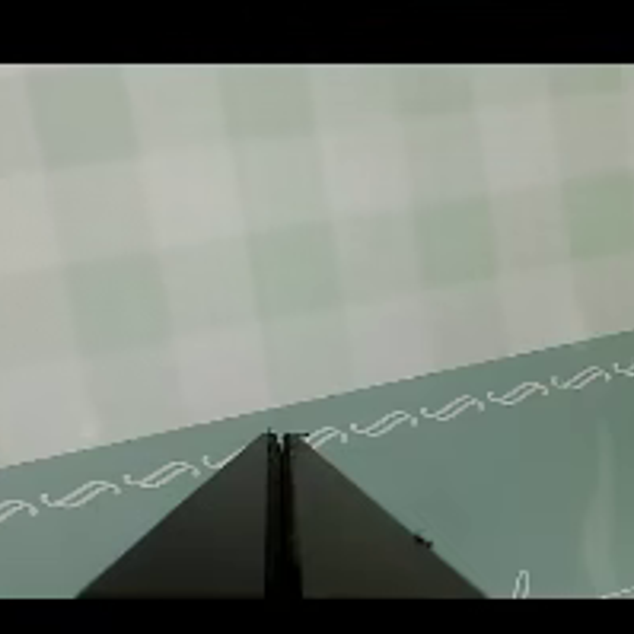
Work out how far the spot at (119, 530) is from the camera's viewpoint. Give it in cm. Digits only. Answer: 32.6
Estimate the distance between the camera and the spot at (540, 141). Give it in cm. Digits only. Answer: 37.2
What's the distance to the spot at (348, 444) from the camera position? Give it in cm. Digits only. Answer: 35.3
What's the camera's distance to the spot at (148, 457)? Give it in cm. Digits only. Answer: 32.8
